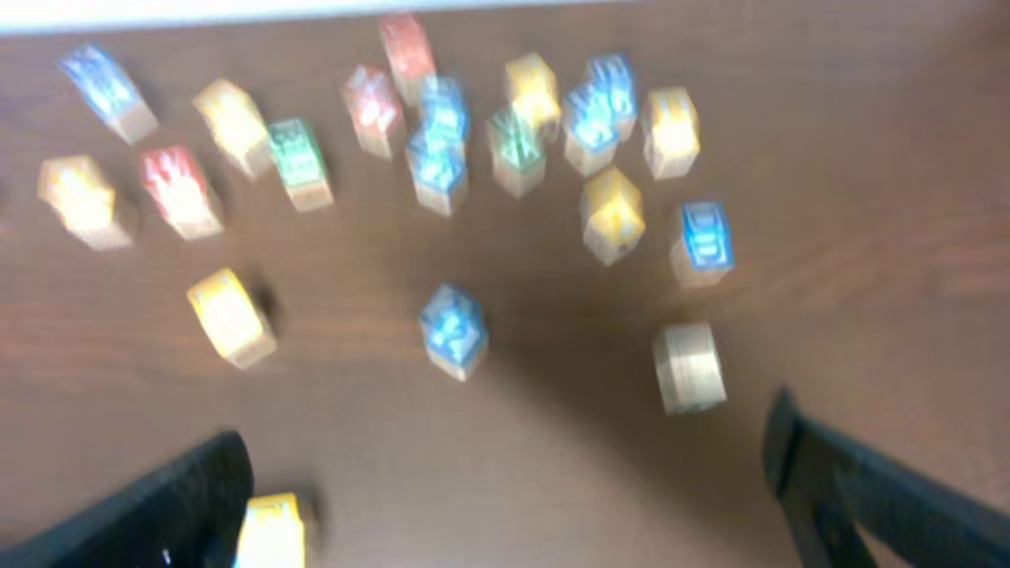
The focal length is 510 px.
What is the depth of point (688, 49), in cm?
48.4
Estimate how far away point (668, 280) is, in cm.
37.8
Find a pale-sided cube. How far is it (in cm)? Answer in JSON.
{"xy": [453, 330], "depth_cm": 32.4}
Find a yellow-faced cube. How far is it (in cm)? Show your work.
Position in the image: (232, 321)
Opposite edges: (206, 333), (256, 306)
Apparent size = √((256 − 206)² + (333 − 306)²) = 57 px
Physical size ≈ 3.4 cm
Distance = focal length × physical size ÷ apparent size = 510 × 3.4 ÷ 57 = 30.4 cm
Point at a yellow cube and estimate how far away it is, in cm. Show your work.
Position in the image: (671, 128)
Opposite edges: (646, 134), (698, 134)
Apparent size = 698 − 646 = 52 px
Physical size ≈ 4.0 cm
Distance = focal length × physical size ÷ apparent size = 510 × 4.0 ÷ 52 = 39.2 cm
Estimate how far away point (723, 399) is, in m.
0.311
